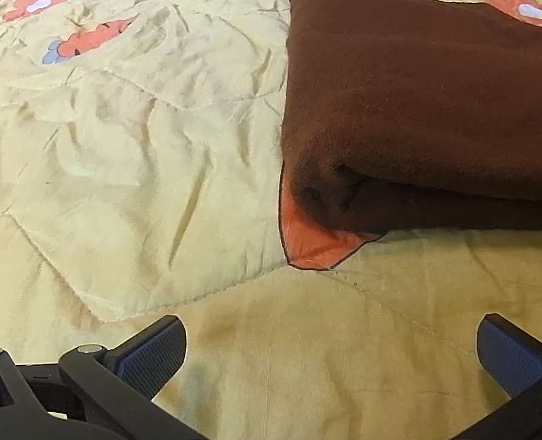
| depth to pixel <58, 165> (centimeters) | 24.2 |
| pixel <182, 427> compared to pixel <378, 93>, nearer | pixel <182, 427> |
| pixel <67, 302> distance from lens (centimeters) | 18.1 |
| pixel <187, 84> camera distance (centimeters) | 29.0 |
| closer: pixel <37, 238> or pixel <274, 70> | pixel <37, 238> |
| Euclidean pixel <37, 238>–pixel <182, 427> (centimeters) | 17.3 |
